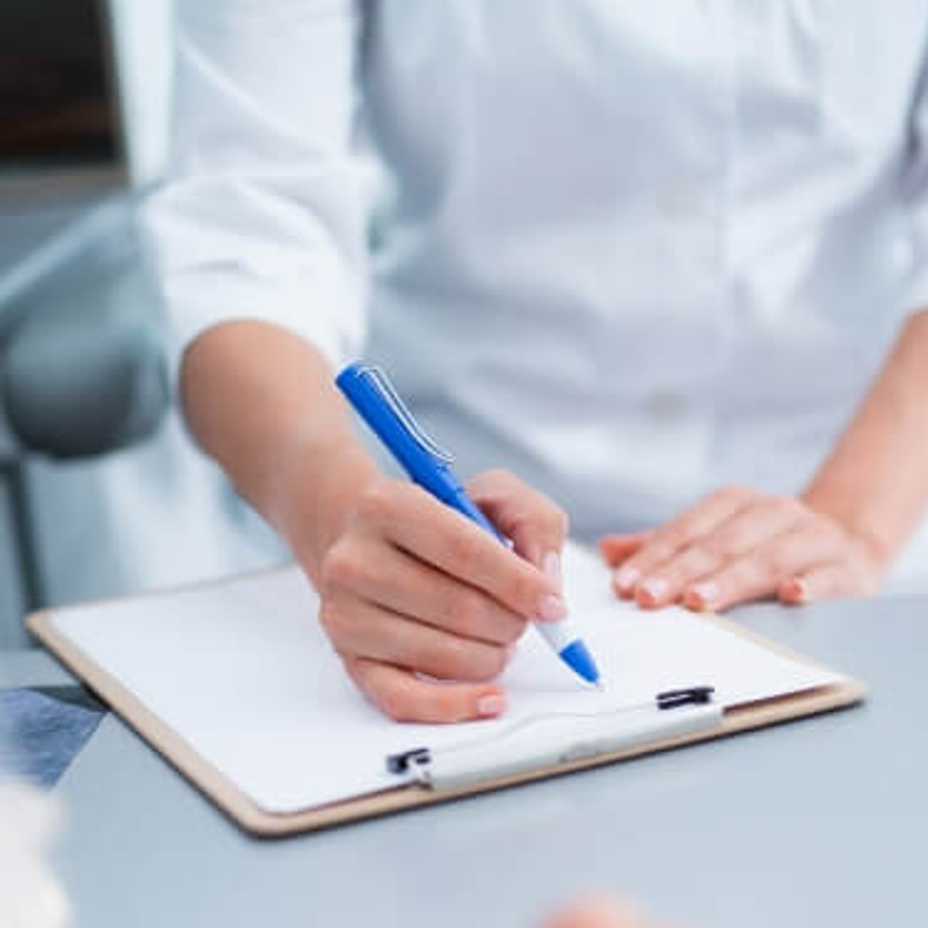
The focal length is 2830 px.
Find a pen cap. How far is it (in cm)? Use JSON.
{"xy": [390, 420], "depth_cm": 104.3}
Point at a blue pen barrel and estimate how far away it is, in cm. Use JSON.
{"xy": [440, 482], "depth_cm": 104.8}
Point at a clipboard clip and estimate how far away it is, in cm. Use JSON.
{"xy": [559, 743], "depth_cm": 95.0}
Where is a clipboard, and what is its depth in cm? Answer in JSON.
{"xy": [442, 748], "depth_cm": 95.6}
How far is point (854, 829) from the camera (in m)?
0.890
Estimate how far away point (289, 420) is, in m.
1.258
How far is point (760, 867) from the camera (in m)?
0.868
